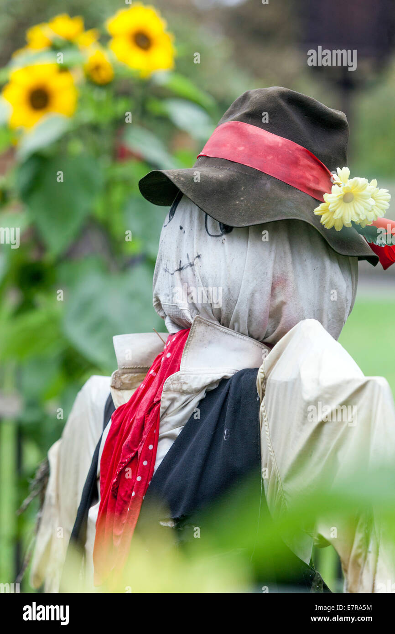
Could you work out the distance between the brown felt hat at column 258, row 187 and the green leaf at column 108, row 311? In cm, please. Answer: 72.9cm or so.
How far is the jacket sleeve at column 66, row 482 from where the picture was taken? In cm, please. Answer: About 143.8cm.
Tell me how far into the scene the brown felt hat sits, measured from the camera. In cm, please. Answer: It's about 115.1cm away.
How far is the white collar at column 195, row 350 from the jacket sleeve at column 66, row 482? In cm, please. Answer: My estimate is 37.6cm.
